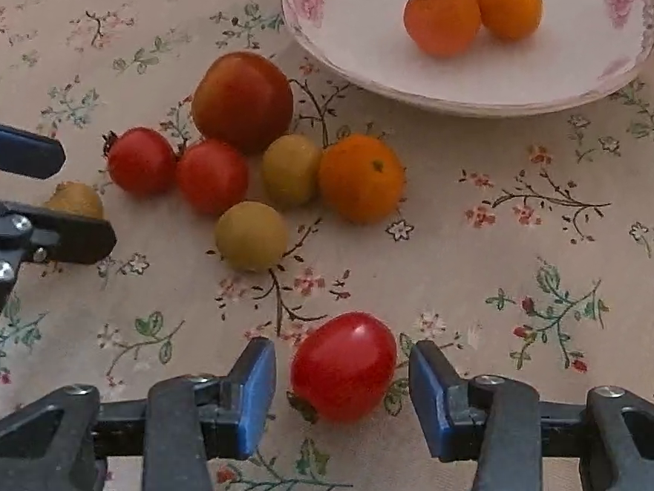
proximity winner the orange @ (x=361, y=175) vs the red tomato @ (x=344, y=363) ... red tomato
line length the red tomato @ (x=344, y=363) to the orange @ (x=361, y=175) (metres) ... 0.080
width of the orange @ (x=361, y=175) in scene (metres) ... 0.033
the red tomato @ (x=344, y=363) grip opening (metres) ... 0.026
